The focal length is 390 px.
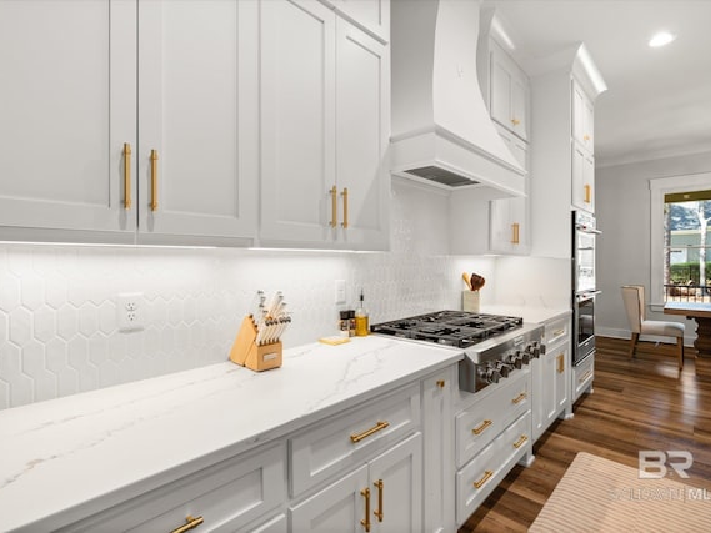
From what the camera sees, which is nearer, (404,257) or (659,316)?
(404,257)

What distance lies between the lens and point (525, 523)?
6.26 feet

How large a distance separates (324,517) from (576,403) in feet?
10.2

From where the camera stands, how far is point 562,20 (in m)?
2.59

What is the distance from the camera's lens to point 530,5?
97.0 inches

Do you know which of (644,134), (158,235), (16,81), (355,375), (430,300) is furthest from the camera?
(644,134)

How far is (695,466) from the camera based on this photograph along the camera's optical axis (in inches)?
95.7

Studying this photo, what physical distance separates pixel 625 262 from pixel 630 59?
384 centimetres

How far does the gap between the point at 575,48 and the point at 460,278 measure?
1.92 metres

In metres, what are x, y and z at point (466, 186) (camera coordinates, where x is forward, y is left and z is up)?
(2.51, -0.72, 0.52)

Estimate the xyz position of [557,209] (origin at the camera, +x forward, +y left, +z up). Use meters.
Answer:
(3.11, -1.63, 0.46)

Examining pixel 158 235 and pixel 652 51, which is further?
pixel 652 51

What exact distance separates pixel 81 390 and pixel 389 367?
98 centimetres

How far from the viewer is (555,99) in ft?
10.3

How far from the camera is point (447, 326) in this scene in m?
2.12

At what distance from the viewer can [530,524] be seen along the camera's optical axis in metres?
1.90

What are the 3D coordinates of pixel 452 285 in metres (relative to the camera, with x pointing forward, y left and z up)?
(2.89, -0.72, -0.14)

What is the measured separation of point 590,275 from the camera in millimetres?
3506

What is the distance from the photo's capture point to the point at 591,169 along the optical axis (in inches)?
145

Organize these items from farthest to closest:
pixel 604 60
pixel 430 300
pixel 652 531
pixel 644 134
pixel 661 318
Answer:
pixel 661 318 → pixel 644 134 → pixel 604 60 → pixel 430 300 → pixel 652 531

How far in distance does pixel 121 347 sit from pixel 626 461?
2952 millimetres

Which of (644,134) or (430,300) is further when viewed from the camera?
(644,134)

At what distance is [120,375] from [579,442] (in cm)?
290
